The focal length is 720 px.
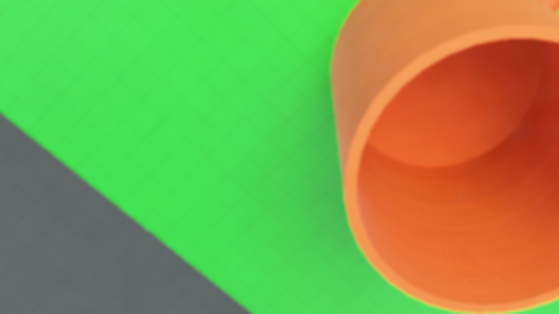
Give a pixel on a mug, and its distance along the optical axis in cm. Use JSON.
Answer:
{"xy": [502, 125], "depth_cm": 27.0}

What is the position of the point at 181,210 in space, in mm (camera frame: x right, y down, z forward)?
(-40, 22, 293)

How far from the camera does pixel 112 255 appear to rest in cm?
108.5

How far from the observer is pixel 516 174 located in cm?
24.8

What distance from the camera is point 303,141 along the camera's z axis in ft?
0.917

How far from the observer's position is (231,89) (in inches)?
10.70

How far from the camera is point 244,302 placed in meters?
0.310

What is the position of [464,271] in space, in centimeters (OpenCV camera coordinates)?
(5.5, 3.4, 20.8)

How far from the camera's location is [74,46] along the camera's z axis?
0.267m

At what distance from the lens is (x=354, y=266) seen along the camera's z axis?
0.990 ft

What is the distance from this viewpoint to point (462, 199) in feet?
0.822
